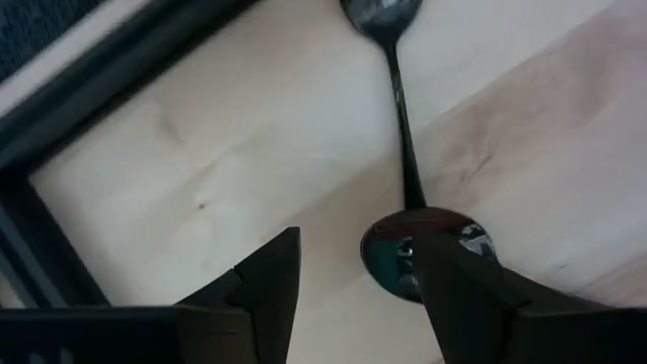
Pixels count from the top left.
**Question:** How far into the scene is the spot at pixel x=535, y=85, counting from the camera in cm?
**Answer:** 14.9 cm.

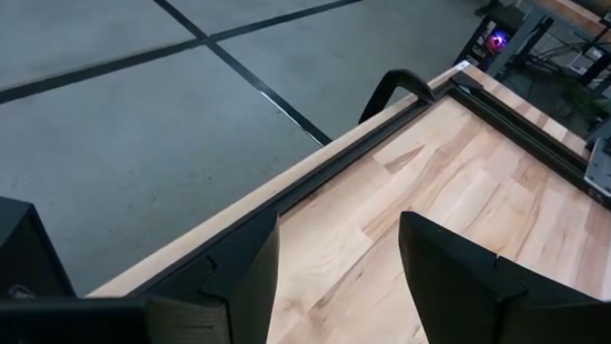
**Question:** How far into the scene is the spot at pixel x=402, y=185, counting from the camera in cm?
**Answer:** 50.4 cm.

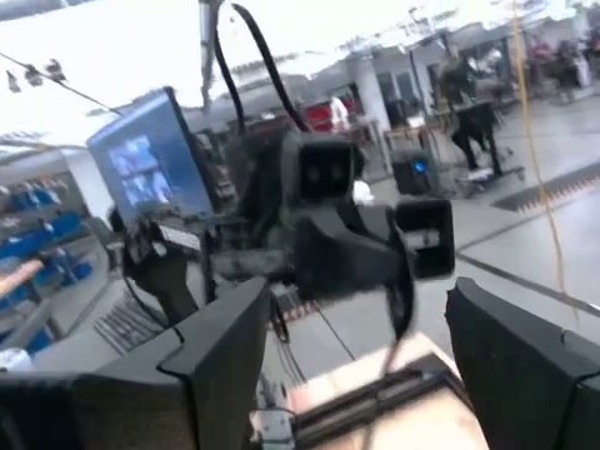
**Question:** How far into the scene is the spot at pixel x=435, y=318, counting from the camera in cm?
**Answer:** 238.4 cm.

